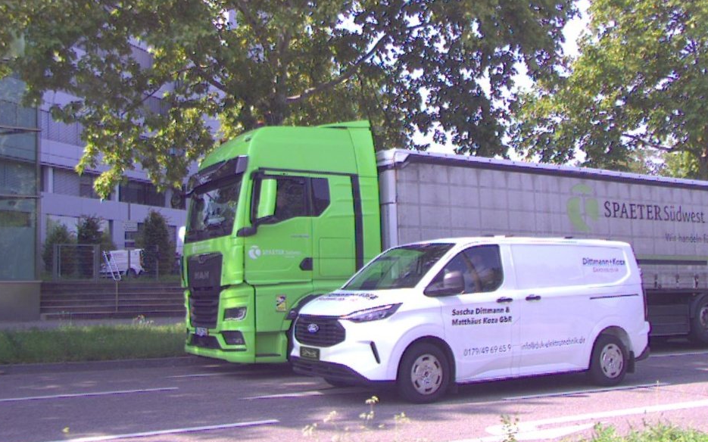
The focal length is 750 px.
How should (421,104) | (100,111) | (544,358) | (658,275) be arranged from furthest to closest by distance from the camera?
(421,104)
(100,111)
(658,275)
(544,358)

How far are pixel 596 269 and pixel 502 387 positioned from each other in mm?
2157

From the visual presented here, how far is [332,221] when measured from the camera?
11.6m

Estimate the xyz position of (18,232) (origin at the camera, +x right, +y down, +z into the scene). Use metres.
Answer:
(-10.10, 0.33, 21.75)

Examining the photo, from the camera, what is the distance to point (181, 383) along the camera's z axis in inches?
386

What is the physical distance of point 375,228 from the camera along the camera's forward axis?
484 inches

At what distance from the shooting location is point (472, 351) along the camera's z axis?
8.94m

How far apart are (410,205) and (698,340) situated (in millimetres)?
8702

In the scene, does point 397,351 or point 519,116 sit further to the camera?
point 519,116

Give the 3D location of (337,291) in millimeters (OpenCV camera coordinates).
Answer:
(-222, 870, 9518)

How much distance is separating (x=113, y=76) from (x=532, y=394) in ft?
33.8

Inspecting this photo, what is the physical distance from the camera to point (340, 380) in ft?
32.9

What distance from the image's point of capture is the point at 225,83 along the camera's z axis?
49.0 feet

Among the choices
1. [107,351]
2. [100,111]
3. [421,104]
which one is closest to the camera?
[107,351]

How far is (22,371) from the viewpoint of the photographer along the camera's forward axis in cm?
1108

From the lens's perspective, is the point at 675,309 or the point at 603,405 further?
the point at 675,309

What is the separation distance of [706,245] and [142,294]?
16.4 m

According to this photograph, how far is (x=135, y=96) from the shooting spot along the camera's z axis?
16872 mm

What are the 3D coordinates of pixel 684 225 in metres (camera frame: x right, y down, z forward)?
(6.93, 0.11, 16.31)

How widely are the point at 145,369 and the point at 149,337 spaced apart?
7.77 feet

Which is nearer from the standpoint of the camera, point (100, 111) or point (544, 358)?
point (544, 358)

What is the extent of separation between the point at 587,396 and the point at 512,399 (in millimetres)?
890

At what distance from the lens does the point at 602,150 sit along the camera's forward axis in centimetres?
2348
